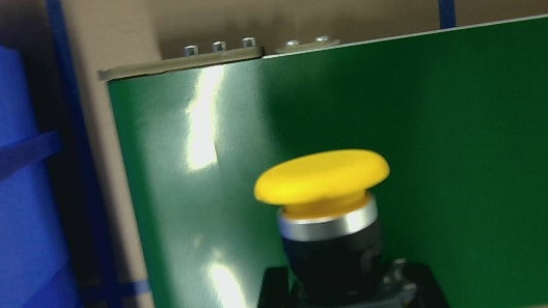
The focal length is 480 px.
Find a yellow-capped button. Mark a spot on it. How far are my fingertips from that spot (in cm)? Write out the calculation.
Where the fingertips would meet: pixel (353, 293), depth ≈ 16.0 cm
Yellow-capped button: pixel (326, 184), depth ≈ 15.1 cm
Forward = object depth − fingertip depth = 15.1 − 16.0 = -0.9 cm
Right of the fingertips ≈ -0.9 cm
Down from the fingertips ≈ -3.8 cm
Straight-line distance = √(forward² + right² + down²) = √((-0.9)² + (-0.9)² + (-3.8)²) = 4.0 cm
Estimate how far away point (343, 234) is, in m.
0.144
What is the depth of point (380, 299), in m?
0.139
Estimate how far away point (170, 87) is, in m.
0.234
